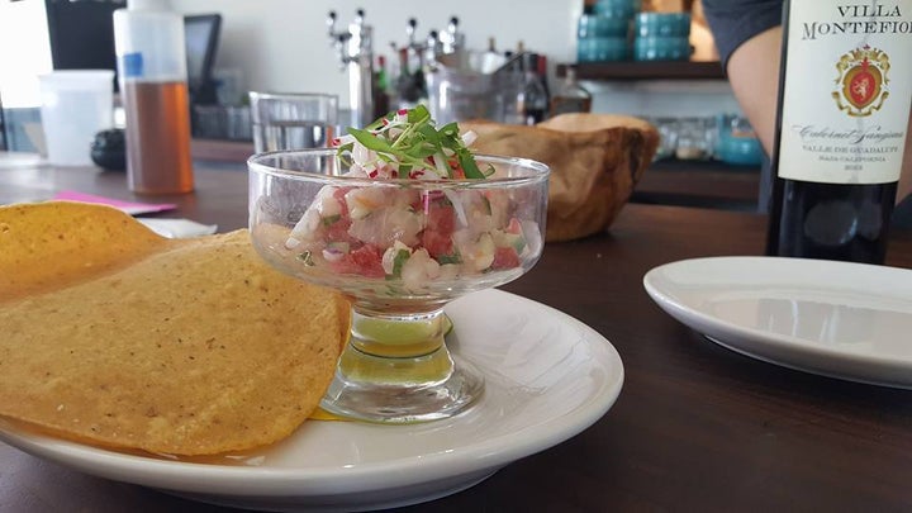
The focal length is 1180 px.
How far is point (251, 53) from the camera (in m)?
3.62
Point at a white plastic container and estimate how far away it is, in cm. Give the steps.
Pixel: (75, 113)
Opposite edges: (62, 165), (85, 70)
Size in the image = √((85 - 62)² + (165 - 70)²) = 98 px
Actual size ≈ 16.3 cm
Depth = focal length · actual size / size in the image = 1180 · 16.3 / 98 = 196.3 cm
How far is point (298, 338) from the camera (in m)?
0.92
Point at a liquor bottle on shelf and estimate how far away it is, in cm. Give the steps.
Pixel: (532, 93)
Opposite edges: (531, 53), (533, 123)
Size in the image = √((533 - 531)² + (123 - 53)²) = 70 px
Actual size ≈ 15.9 cm
Depth = focal length · actual size / size in the image = 1180 · 15.9 / 70 = 268.0 cm
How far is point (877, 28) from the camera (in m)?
1.06
